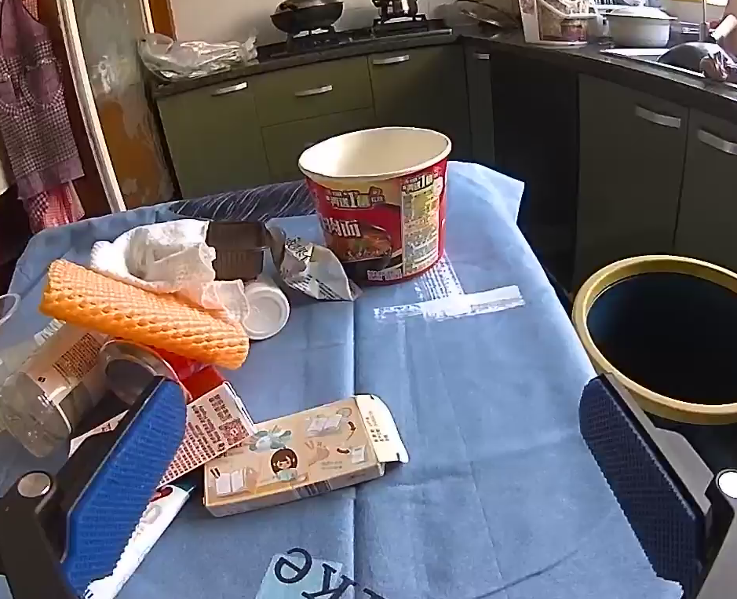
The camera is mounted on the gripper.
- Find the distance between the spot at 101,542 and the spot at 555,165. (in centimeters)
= 140.4
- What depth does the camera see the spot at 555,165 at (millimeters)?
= 1273
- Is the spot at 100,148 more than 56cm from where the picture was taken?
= Yes.
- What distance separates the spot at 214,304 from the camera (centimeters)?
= 31.2
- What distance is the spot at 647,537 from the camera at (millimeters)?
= 70
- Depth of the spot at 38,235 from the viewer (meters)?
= 0.623
